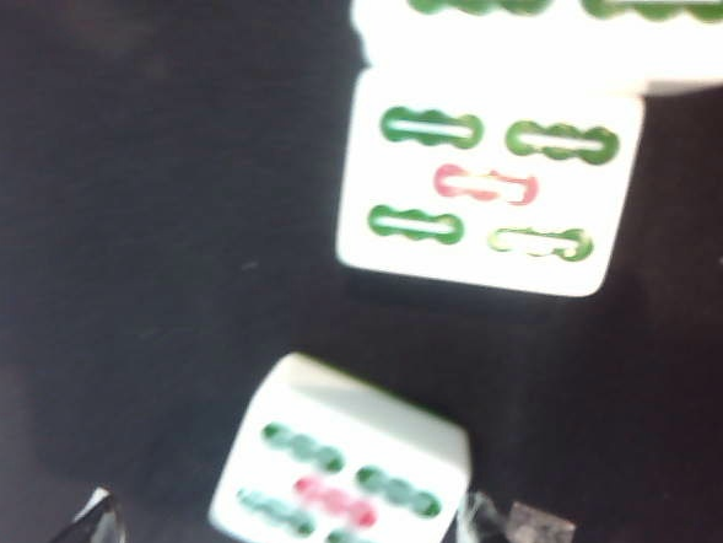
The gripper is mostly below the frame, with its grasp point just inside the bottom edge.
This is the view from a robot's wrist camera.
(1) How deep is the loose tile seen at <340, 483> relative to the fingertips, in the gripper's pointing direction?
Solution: 13 millimetres
